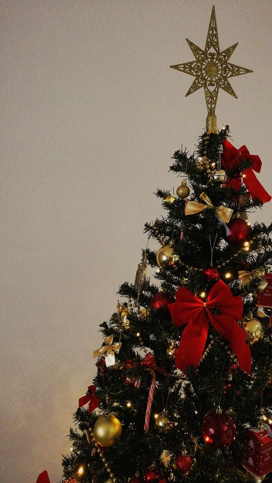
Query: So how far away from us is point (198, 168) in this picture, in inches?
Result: 37
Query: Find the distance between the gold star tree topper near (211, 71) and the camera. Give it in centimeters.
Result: 106
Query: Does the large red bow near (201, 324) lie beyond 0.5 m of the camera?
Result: Yes
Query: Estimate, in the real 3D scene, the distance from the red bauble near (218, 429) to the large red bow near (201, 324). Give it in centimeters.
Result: 18
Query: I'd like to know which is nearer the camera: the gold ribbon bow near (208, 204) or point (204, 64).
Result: gold ribbon bow near (208, 204)
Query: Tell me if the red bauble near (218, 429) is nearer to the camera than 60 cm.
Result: No
